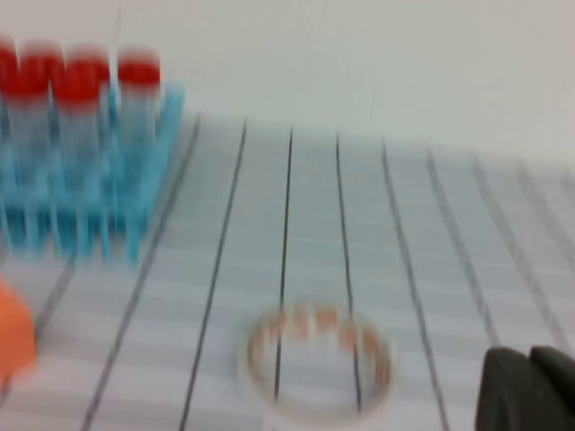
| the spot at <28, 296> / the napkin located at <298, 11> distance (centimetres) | Napkin not visible. |
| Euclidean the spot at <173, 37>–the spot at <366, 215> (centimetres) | 25.9 |
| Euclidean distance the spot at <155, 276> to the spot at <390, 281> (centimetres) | 17.4 |
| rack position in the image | <76, 214> |
